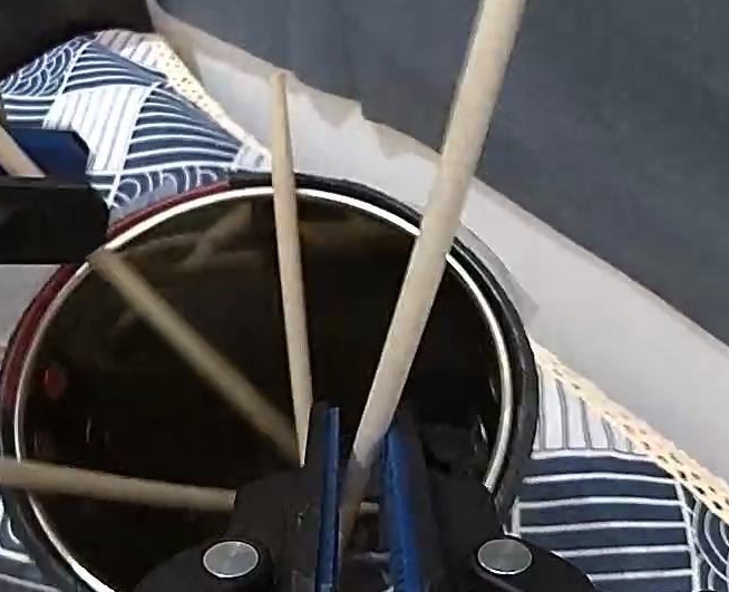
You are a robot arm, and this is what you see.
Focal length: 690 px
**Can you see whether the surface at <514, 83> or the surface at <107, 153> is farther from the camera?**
the surface at <107, 153>

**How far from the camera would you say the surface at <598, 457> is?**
roughly 27.5 cm

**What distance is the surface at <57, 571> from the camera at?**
roughly 10.5 cm

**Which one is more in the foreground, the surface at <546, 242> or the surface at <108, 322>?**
the surface at <108, 322>

